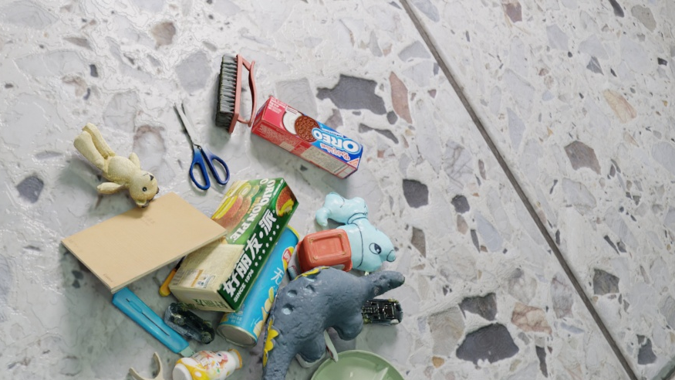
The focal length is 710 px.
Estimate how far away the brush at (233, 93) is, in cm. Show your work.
Edges: (238, 54), (230, 134)
True span parallel to the image plane ≈ 14.4 cm
Span in pixels = √((238 - 230)² + (134 - 54)²) = 80 px
Depth = focal length · true span / span in pixels = 710 · 14.4 / 80 = 127.8 cm
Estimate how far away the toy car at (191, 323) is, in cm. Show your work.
Edges: (167, 308), (211, 342)
True span parallel to the image plane ≈ 8.8 cm
Span in pixels = √((211 - 167)² + (342 - 308)²) = 56 px
Depth = focal length · true span / span in pixels = 710 · 8.8 / 56 = 111.6 cm
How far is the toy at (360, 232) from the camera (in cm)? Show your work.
Edges: (327, 194), (382, 265)
True span parallel to the image plane ≈ 16.4 cm
Span in pixels = √((382 - 327)² + (265 - 194)²) = 90 px
Depth = focal length · true span / span in pixels = 710 · 16.4 / 90 = 129.4 cm
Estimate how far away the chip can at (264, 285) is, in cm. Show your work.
Edges: (294, 229), (232, 343)
True span parallel to the image plane ≈ 21.5 cm
Span in pixels = √((294 - 232)² + (343 - 229)²) = 130 px
Depth = focal length · true span / span in pixels = 710 · 21.5 / 130 = 117.4 cm
